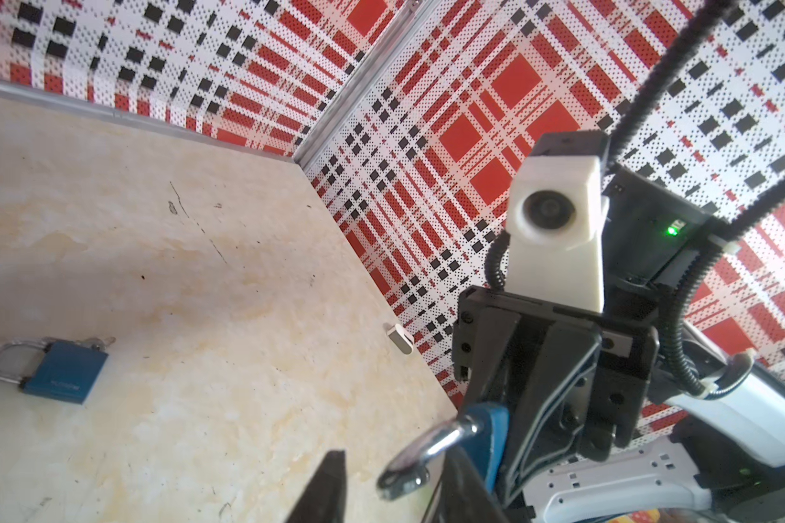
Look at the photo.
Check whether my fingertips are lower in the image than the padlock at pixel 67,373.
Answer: Yes.
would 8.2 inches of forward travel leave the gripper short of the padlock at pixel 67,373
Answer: No.
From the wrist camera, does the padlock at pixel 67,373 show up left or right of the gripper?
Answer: The side of the gripper that the padlock at pixel 67,373 is on is the left.
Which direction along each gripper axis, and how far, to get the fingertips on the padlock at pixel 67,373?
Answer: Measured from the fingertips in the tool frame, the padlock at pixel 67,373 lies 10.7 inches left, 3.8 inches down and 6.0 inches forward.
